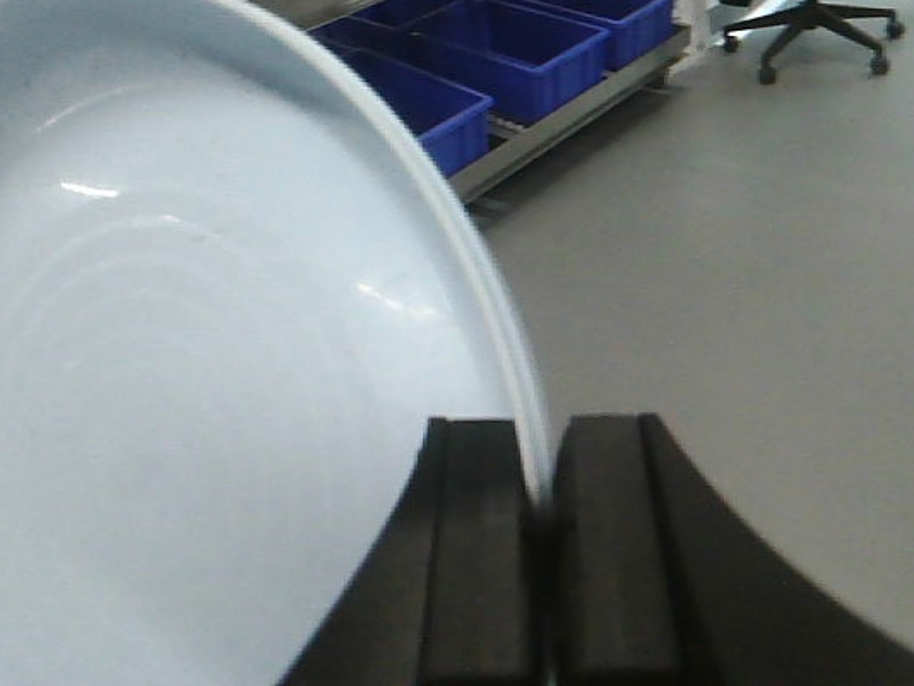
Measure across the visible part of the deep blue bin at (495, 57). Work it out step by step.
Actual span ≈ 50.3 cm
Edges: (417, 37), (594, 84)
Apparent span = √((594 − 417)² + (84 − 37)²) = 183 px
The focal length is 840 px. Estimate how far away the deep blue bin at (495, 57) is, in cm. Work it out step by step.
Distance from the camera = focal length × actual span / apparent span = 840 × 50.3 / 183 = 230.9 cm
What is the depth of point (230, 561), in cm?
19.4
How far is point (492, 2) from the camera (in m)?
2.54
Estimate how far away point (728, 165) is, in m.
2.35
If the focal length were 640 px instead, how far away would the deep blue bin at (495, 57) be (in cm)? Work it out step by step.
Distance from the camera = focal length × actual span / apparent span = 640 × 50.3 / 183 = 175.9 cm
